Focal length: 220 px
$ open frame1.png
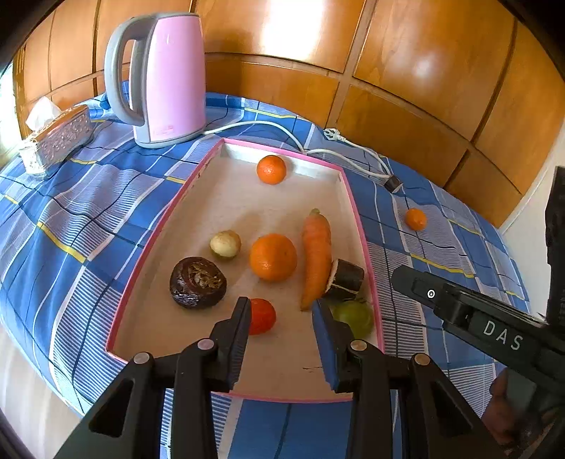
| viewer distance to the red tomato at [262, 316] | 14.4 centimeters. |
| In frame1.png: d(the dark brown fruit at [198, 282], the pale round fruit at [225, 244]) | 4.2 centimeters. |
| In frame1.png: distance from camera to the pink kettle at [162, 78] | 21.1 centimeters. |
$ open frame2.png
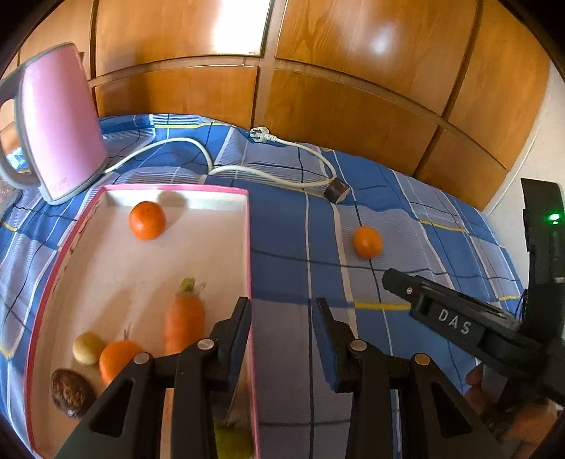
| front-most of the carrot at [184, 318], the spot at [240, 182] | The carrot at [184, 318]. |
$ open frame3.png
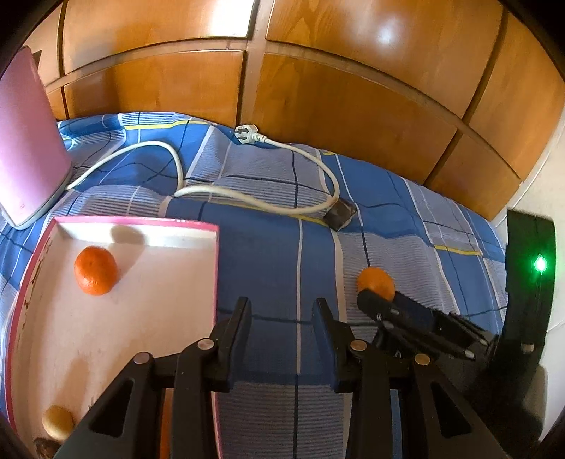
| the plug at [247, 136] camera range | 29.4 centimeters. |
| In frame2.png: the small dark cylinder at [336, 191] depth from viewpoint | 27.6 centimeters. |
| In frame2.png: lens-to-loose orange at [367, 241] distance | 22.4 centimeters. |
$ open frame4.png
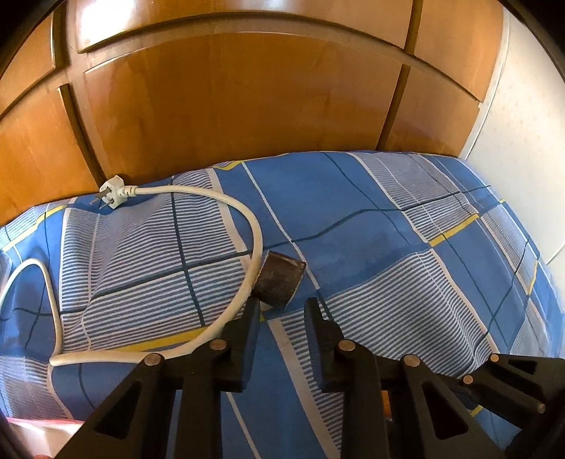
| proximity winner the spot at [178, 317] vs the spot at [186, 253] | The spot at [178, 317]. |
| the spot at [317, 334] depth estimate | 8.6 centimeters. |
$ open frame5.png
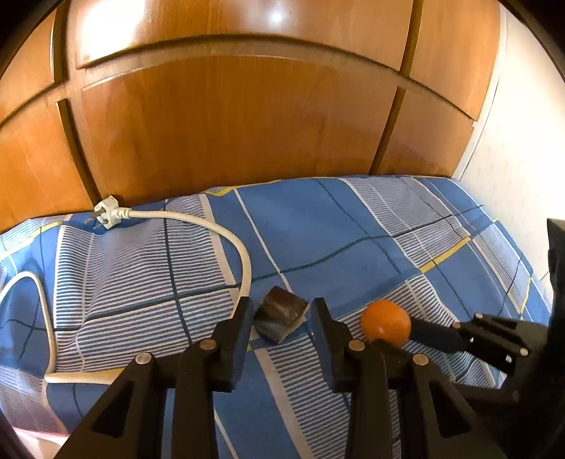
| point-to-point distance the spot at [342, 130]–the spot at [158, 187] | 22.8 centimeters. |
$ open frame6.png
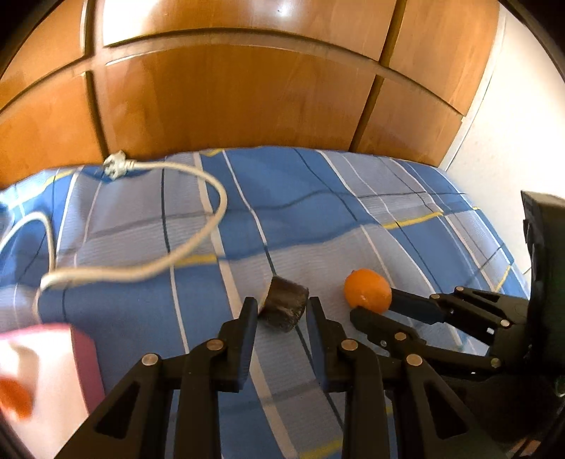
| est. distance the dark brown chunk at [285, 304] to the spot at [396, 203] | 22.2 centimeters. |
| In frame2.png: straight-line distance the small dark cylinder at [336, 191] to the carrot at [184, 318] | 23.5 centimeters. |
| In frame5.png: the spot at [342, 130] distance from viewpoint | 23.9 centimeters. |
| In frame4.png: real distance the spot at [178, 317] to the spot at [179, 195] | 10.3 centimeters. |
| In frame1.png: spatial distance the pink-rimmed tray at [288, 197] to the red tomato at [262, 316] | 16.7 centimeters. |
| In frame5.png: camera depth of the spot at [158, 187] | 19.8 centimeters. |
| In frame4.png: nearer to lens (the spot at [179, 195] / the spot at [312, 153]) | The spot at [179, 195]. |
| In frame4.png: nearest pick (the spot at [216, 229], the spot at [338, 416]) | The spot at [338, 416]. |
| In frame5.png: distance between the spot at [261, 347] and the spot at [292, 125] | 21.5 centimeters. |
